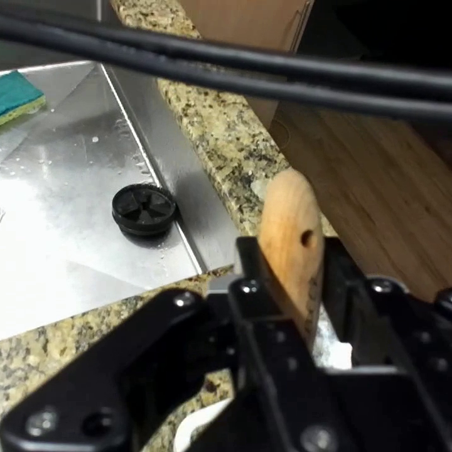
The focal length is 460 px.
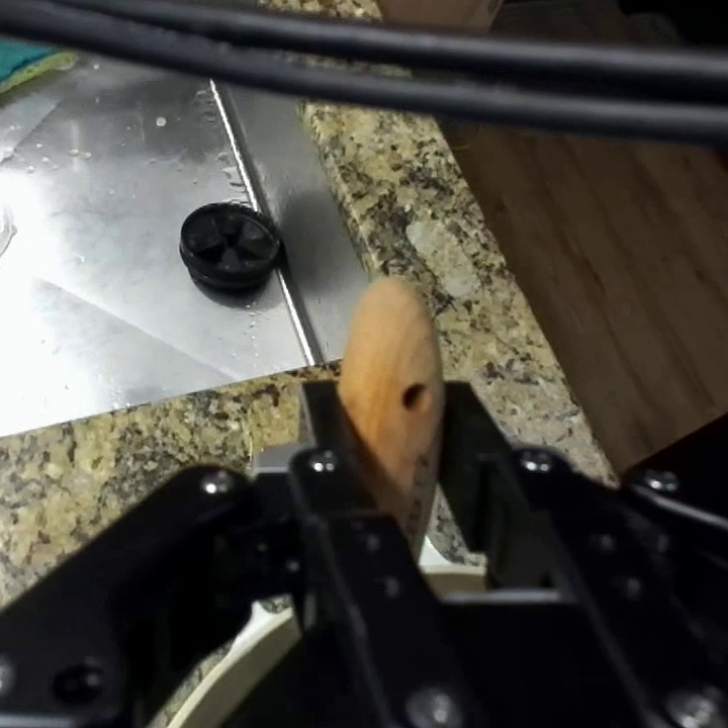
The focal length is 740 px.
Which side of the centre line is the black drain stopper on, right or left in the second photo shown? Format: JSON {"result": "left"}
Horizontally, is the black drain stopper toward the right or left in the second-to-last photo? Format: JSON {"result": "left"}
